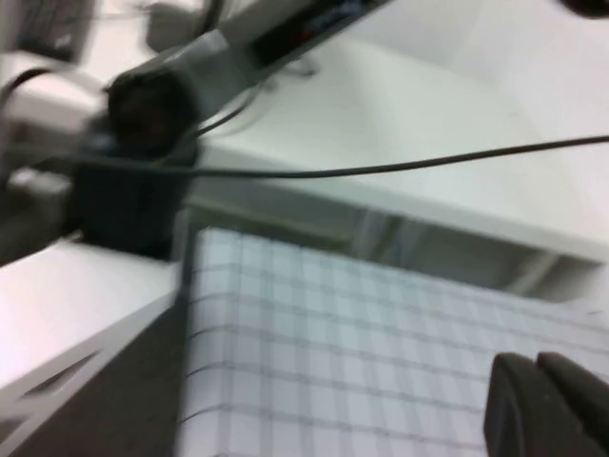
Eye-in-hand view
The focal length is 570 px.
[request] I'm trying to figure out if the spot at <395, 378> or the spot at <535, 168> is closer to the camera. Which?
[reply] The spot at <395, 378>, by the look of it.
